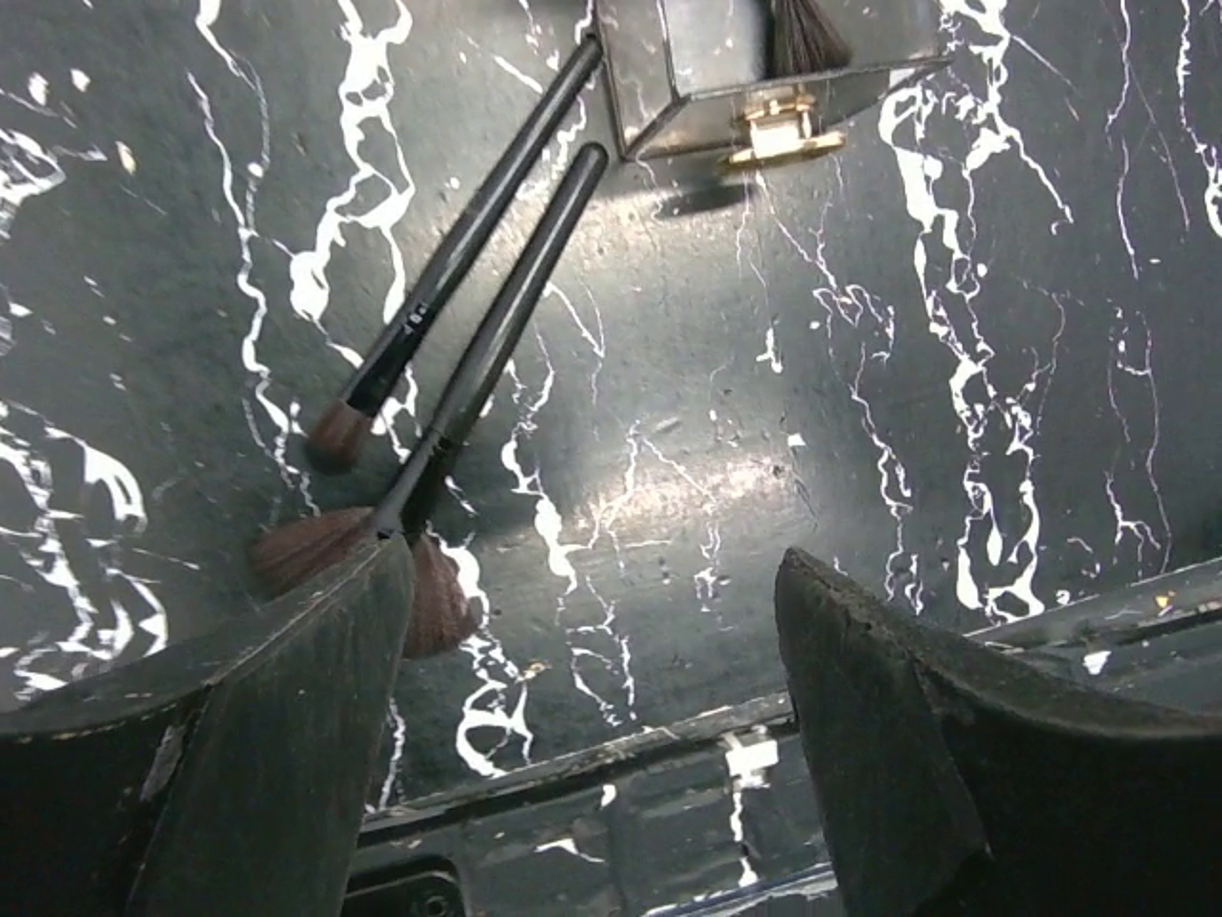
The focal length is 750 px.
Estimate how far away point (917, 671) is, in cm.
8.2
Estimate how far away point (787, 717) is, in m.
0.30
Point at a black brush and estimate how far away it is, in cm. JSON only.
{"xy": [337, 438], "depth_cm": 24.0}
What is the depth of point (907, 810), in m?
0.08
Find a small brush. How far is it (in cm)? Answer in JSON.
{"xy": [808, 42], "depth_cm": 25.0}
